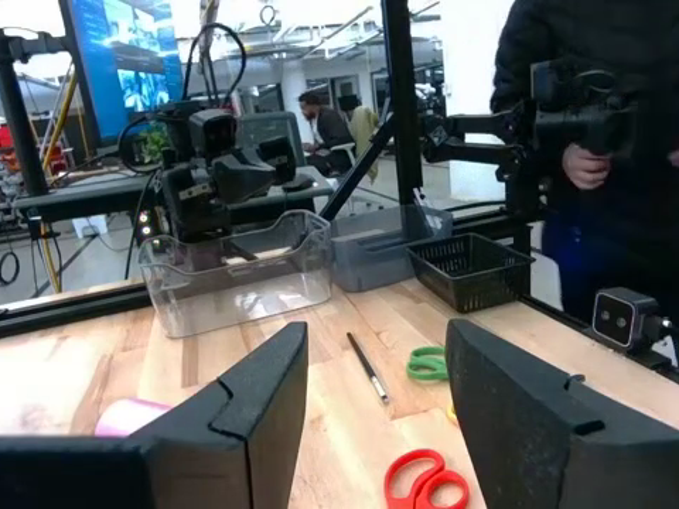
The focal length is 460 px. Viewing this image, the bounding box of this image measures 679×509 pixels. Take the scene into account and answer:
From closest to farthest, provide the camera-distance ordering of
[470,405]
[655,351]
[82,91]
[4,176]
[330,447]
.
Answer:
[470,405], [330,447], [655,351], [82,91], [4,176]

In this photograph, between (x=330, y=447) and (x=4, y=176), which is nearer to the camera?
(x=330, y=447)

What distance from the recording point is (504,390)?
0.075 m

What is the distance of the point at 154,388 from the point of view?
1.559 feet

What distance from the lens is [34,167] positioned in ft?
3.757

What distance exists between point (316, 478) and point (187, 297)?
1.059ft

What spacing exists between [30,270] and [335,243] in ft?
14.016

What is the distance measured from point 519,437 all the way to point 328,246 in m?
0.565

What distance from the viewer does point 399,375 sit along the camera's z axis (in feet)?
1.448

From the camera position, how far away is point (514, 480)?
0.240ft

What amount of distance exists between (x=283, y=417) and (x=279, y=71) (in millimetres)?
4248

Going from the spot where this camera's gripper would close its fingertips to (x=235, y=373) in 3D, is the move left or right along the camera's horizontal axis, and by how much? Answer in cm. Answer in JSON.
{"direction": "left", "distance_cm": 2.7}

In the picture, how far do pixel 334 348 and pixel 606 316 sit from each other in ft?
0.894

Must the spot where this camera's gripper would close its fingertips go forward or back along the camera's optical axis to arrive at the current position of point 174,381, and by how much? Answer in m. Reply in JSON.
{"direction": "forward", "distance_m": 0.374}

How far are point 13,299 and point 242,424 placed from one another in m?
4.156

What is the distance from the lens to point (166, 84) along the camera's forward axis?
1.307 metres

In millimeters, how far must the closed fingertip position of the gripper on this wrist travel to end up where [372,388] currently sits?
334

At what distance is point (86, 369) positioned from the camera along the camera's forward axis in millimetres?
533

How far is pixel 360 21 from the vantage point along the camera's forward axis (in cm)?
394.7

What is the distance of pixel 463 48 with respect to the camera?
358.2cm

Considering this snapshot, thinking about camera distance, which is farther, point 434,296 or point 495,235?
point 495,235

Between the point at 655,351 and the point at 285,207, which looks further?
the point at 285,207

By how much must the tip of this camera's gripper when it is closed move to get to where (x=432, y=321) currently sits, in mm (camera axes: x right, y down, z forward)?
(99, 59, 429)

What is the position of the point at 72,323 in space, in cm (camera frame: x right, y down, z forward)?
(-40.0, 10.3, 67.8)

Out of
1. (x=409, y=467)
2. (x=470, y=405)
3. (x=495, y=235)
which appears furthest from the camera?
(x=495, y=235)

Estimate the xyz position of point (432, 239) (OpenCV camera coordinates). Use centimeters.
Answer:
(13.4, -2.1, 66.6)

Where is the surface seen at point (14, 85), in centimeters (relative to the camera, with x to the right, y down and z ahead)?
(-78.9, -41.1, 109.9)
